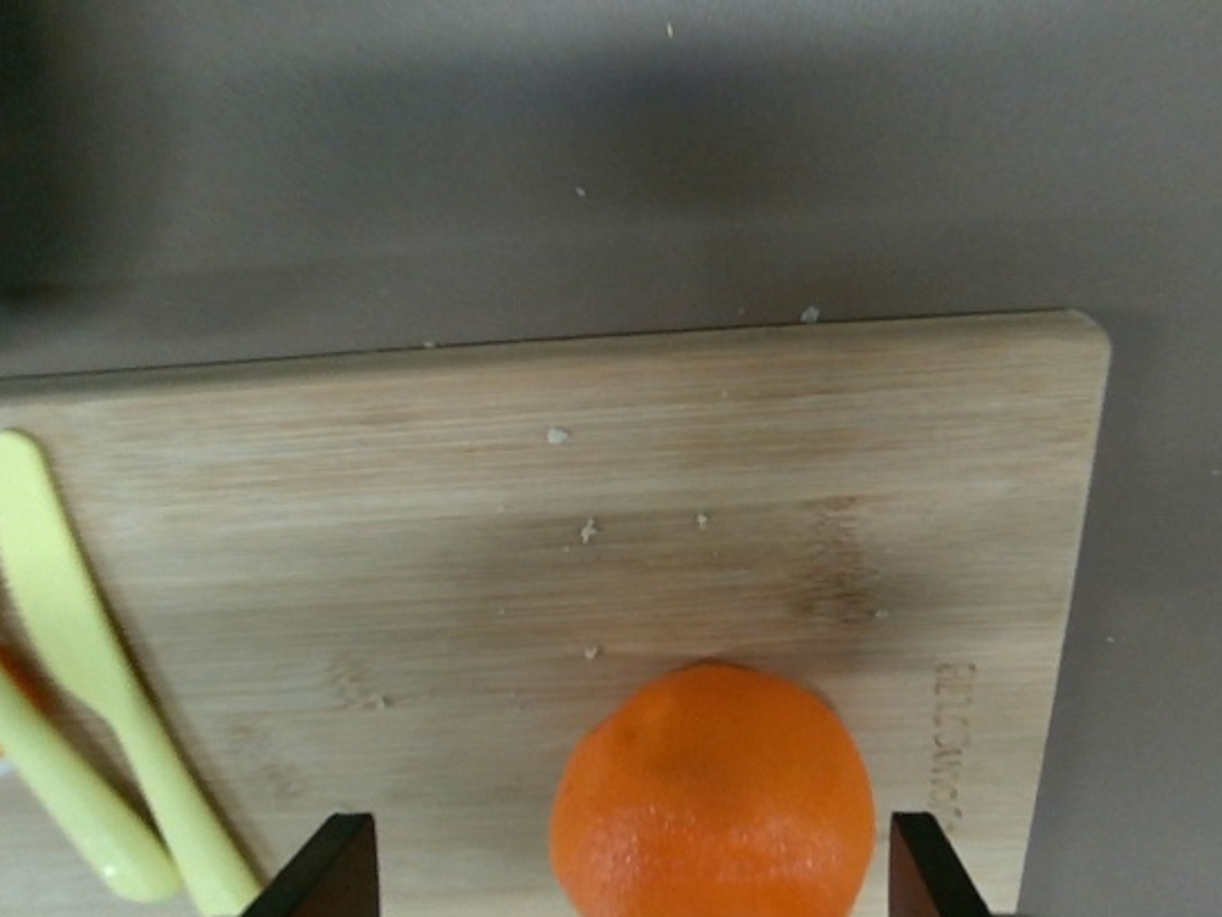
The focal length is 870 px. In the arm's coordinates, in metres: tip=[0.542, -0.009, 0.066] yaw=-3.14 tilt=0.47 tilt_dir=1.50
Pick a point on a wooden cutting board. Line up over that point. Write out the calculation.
Wooden cutting board: at (640, 539)
Going straight down, the gripper lands at: (644, 745)
Error right in the image ~ -0.002 m
Error up in the image ~ 0.029 m
Image right, in the arm's axes = (cos(yaw), sin(yaw)) = (cos(-3.14), sin(-3.14)) = (-1.000, -0.002)
Image up, in the arm's axes = (-sin(yaw), cos(yaw)) = (0.002, -1.000)
Move = error right * image right + error up * image up = -0.002 * (-1.000, -0.002) + 0.029 * (0.002, -1.000) = (0.002, -0.029) m
New position = tip + move = (0.542, -0.009) + (0.002, -0.029) = (0.544, -0.038) m
Length of the move = sqrt(0.002**2 + (-0.029)**2) = 0.029 m
Lined up before the move (within 0.02 m)? 0.029 >= 0.02, so no
